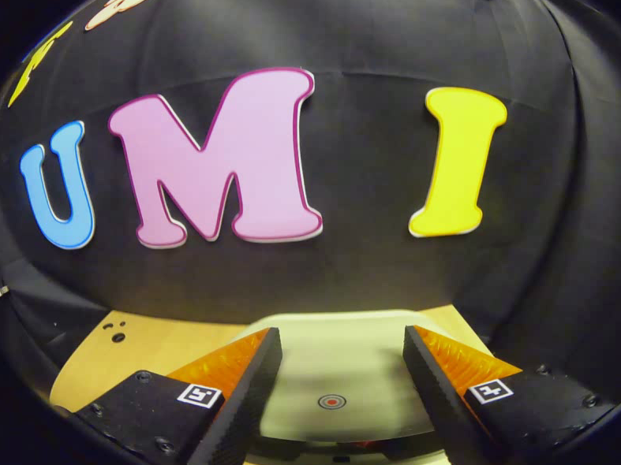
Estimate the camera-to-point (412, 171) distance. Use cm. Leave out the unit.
37.1
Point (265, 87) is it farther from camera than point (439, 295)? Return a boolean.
False
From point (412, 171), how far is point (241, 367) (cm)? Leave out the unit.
38.0
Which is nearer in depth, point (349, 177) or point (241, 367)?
point (241, 367)
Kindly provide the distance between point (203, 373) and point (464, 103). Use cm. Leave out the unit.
46.9
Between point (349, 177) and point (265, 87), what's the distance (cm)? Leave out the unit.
20.2
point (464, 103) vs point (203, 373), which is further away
point (464, 103)
